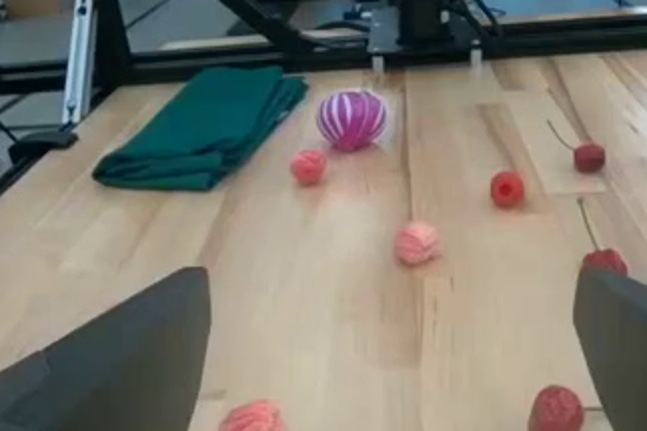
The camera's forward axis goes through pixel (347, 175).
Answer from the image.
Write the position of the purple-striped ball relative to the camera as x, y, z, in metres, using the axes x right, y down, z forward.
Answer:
(0.009, -0.053, 0.519)
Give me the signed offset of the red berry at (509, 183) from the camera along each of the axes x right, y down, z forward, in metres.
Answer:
(0.111, 0.004, 0.429)
